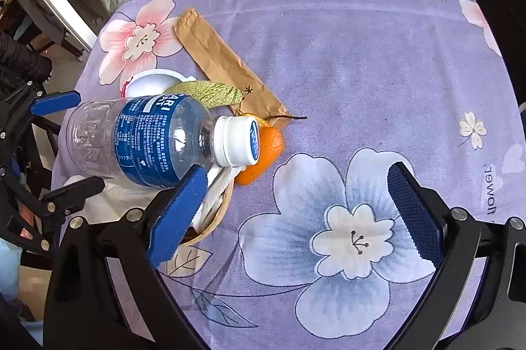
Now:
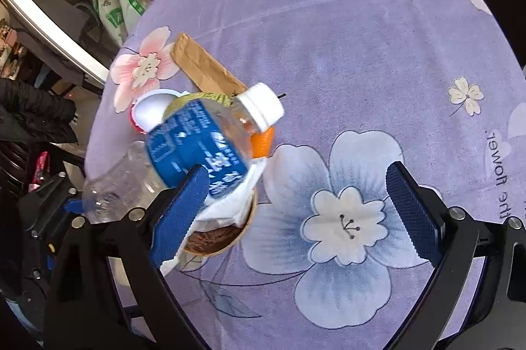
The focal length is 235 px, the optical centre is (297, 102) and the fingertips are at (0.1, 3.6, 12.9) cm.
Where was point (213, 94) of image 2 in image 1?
[224, 86]
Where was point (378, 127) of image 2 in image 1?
[395, 148]
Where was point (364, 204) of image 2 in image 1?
[376, 222]
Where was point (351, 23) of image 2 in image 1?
[376, 37]
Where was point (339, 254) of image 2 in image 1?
[346, 268]
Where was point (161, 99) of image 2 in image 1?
[161, 80]
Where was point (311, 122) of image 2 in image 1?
[330, 134]
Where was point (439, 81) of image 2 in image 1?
[452, 112]
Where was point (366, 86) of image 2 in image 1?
[387, 105]
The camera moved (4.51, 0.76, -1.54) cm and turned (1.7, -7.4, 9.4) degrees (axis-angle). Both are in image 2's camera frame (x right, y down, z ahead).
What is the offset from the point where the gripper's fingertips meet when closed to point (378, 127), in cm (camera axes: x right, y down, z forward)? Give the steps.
Match in image 1: (395, 148)
Lens distortion: too large to triangulate
Depth by eye ≈ 18.7 cm
Right of the camera ≈ 6.8 cm
Down from the camera ≈ 2.1 cm
From the fingertips = (right, down, depth) − fingertips = (6.8, 2.1, 18.7) − (0.1, 3.6, 12.9) = (6.7, -1.5, 5.8) cm
Between the fingers? no
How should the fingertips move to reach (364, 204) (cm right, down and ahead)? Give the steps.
Match in image 1: (376, 222)
Lens distortion: too large to triangulate
Depth by eye ≈ 16.2 cm
Right of the camera ≈ 5.2 cm
Down from the camera ≈ 7.9 cm
From the fingertips = (right, down, depth) − fingertips = (5.2, 7.9, 16.2) − (0.1, 3.6, 12.9) = (5.1, 4.3, 3.3) cm
Between the fingers? no
